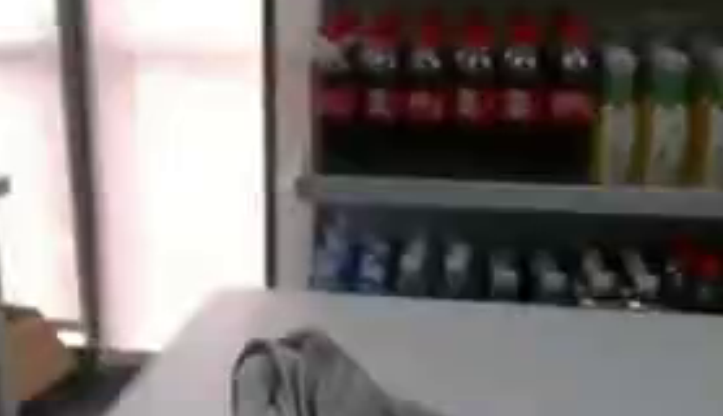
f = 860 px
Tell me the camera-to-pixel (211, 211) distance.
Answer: 2.09m.
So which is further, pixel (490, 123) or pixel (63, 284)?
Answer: Pixel (63, 284).
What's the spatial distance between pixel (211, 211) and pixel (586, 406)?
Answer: 1.69m.
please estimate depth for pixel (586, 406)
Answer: 0.47m.
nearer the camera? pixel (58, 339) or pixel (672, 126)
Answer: Pixel (672, 126).
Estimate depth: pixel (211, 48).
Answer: 2.01m.
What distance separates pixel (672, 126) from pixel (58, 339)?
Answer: 1.45m.
